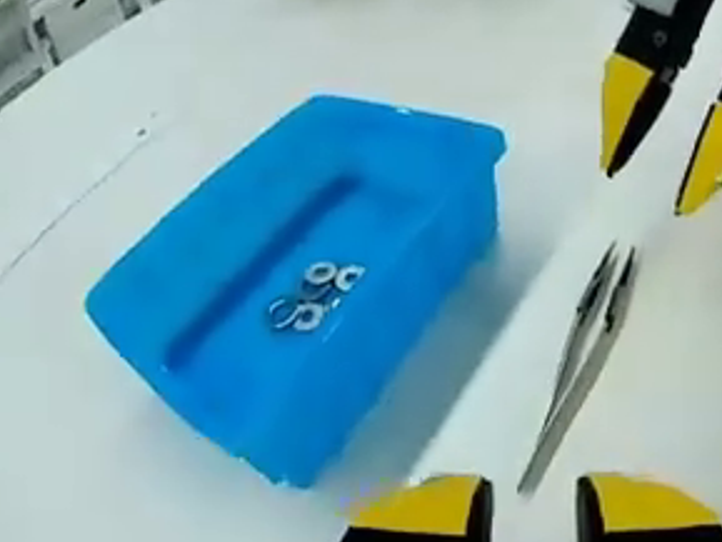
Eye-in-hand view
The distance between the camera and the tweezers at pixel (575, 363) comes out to 7.4 inches.
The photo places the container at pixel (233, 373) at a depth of 9.1 inches.
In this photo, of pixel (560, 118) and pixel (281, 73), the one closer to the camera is pixel (560, 118).
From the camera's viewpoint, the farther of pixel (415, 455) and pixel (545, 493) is pixel (415, 455).
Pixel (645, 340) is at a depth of 7.3 inches.
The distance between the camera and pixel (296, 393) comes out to 6.3 inches.
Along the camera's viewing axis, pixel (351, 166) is 11.6 inches out.
